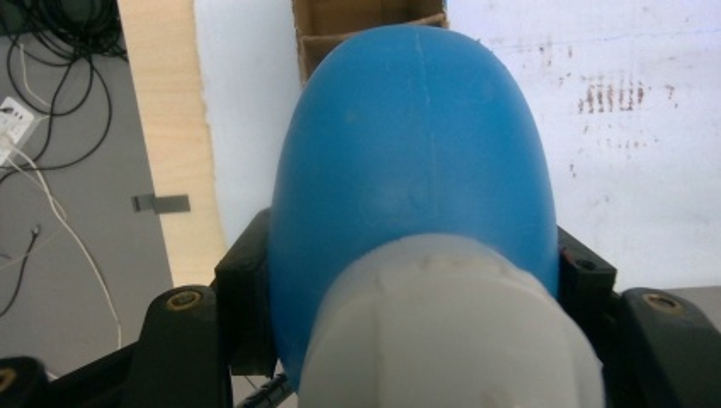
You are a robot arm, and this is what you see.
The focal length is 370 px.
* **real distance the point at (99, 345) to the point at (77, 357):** 0.095 metres
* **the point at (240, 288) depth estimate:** 0.077 metres
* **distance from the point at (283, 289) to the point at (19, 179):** 1.504 metres
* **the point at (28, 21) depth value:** 1.037 metres
